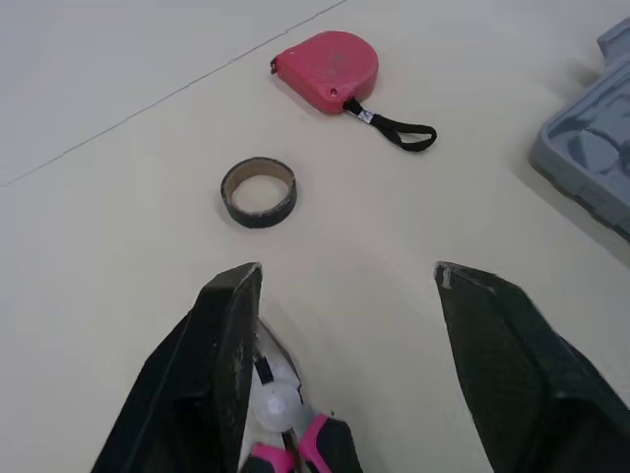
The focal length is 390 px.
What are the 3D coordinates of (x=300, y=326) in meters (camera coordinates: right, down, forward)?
(-0.008, 0.046, 0.196)

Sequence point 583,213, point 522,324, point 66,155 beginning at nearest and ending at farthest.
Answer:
point 522,324, point 583,213, point 66,155

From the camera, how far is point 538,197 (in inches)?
8.85

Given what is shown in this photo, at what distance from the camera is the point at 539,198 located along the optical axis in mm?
225

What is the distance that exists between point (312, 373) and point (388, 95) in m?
0.19

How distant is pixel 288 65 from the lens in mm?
260

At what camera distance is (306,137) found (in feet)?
0.84

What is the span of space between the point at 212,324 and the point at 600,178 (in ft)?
0.74

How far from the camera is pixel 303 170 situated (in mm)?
243

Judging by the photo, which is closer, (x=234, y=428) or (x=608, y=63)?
(x=234, y=428)

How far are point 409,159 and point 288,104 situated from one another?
3.71 inches

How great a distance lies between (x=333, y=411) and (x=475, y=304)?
12.0cm

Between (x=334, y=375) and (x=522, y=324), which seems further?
(x=334, y=375)

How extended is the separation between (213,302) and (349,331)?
127 millimetres

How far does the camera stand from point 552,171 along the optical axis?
0.22m

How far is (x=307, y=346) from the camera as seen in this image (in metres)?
0.19

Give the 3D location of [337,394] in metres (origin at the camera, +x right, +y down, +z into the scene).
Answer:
(0.010, 0.074, 0.180)

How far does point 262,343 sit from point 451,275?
11.3 centimetres

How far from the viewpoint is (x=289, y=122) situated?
263 mm

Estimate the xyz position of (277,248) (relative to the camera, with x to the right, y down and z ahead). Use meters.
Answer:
(-0.022, 0.007, 0.218)

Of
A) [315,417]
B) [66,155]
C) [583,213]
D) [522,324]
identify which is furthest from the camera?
[66,155]

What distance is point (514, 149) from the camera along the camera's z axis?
242 millimetres

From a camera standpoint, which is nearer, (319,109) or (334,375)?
(334,375)
